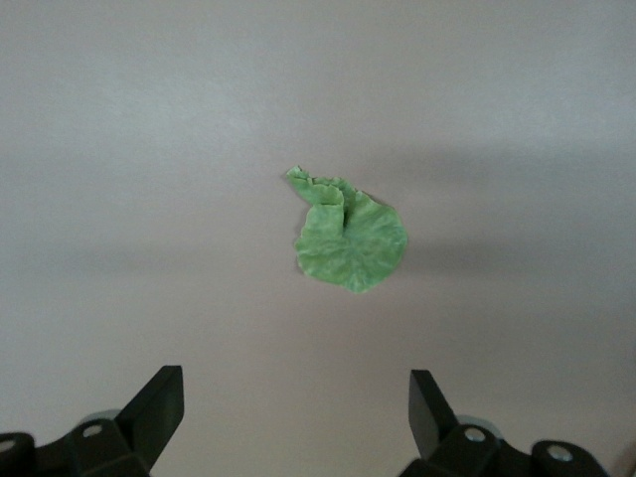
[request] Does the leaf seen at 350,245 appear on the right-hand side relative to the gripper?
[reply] yes
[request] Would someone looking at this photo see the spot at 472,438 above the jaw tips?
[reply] no
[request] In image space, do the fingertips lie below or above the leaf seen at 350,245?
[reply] below
